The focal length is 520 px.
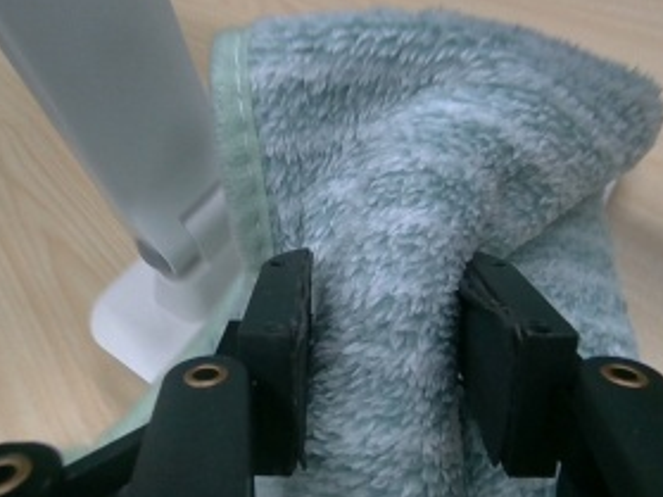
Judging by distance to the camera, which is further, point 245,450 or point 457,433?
point 457,433

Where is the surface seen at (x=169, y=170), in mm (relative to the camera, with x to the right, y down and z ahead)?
(-42, -21, 136)

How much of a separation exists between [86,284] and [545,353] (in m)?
0.174

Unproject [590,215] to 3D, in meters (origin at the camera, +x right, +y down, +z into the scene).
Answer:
(0.071, -0.009, 0.141)

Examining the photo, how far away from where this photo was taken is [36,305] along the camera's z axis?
19.0 centimetres

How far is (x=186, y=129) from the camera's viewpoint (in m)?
0.135

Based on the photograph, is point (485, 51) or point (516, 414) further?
point (485, 51)

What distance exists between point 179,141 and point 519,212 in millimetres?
86

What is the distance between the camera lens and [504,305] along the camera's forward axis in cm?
7.7

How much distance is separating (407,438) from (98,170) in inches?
3.64

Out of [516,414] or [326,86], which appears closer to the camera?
[516,414]

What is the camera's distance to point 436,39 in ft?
0.321

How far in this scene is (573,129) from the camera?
10.0cm

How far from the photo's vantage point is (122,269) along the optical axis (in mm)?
196

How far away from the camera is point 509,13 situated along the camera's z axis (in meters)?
0.278

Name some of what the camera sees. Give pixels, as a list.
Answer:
- grey-green cloth (428, 160)

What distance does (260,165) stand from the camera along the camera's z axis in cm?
9.9

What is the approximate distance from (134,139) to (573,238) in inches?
4.46
